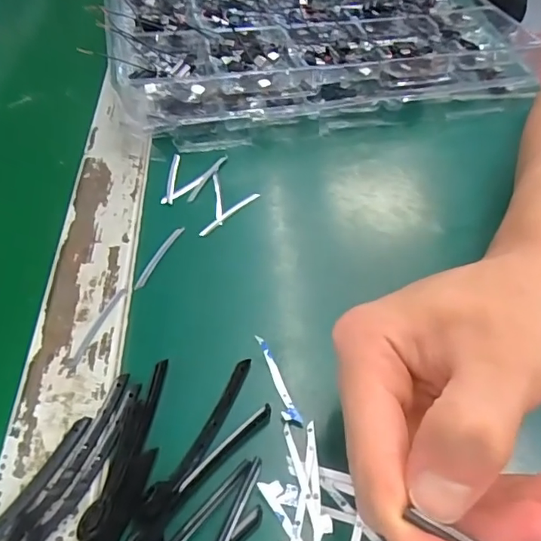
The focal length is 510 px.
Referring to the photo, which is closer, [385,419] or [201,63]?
[385,419]

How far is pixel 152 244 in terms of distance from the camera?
27.9 cm

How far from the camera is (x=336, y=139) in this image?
344 mm

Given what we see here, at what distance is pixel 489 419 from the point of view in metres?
0.128

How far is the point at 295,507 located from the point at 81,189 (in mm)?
216

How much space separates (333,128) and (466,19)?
170 millimetres

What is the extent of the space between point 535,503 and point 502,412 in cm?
3.3

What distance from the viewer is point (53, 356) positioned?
23.4cm

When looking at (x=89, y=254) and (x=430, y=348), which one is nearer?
(x=430, y=348)

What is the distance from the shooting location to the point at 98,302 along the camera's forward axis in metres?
0.253

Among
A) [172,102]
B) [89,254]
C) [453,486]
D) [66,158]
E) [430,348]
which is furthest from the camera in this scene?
[66,158]

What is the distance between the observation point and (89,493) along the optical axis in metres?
0.197

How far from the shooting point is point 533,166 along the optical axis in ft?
0.775

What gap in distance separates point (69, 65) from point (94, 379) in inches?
32.06

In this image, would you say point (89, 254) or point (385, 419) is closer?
point (385, 419)

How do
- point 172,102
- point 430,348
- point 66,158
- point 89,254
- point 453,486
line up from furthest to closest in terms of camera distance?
point 66,158, point 172,102, point 89,254, point 430,348, point 453,486

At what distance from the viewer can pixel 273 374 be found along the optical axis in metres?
0.228

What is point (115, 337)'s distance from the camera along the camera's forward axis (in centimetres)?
24.1

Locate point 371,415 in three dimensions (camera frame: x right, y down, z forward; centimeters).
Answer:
(3.1, 4.4, 15.4)

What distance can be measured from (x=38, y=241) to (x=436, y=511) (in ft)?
3.405

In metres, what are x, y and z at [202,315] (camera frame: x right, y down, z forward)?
(-0.033, 0.022, 0.253)

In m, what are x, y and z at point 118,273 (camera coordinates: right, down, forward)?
(-0.078, 0.001, 0.264)

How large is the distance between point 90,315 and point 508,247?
0.623 feet
